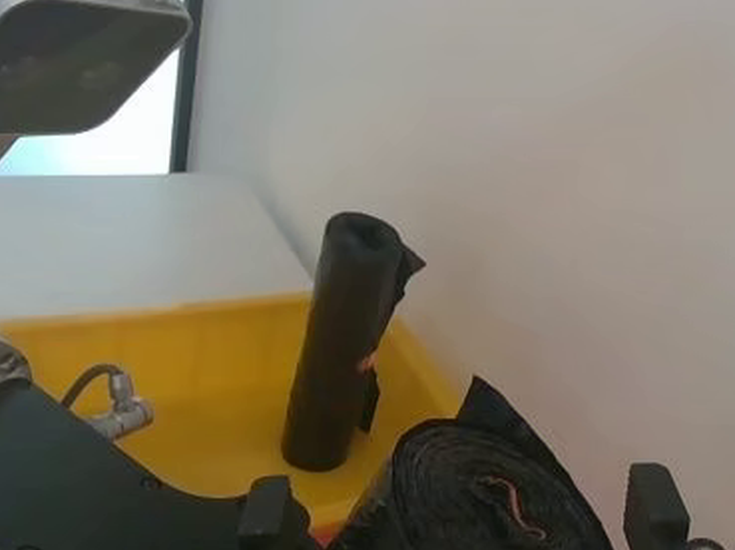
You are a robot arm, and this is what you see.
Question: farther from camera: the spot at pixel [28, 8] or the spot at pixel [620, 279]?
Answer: The spot at pixel [620, 279]

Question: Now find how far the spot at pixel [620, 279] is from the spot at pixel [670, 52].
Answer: 10.5 cm

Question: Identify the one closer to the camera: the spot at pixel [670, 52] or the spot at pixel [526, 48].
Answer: The spot at pixel [670, 52]

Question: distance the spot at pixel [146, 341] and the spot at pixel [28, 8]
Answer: 36.0 cm

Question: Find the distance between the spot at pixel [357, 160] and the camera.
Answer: 59.5 cm

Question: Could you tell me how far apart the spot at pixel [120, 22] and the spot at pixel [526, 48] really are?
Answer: 31.9 cm

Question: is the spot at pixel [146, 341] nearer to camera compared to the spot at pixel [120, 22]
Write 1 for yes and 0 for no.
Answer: 0

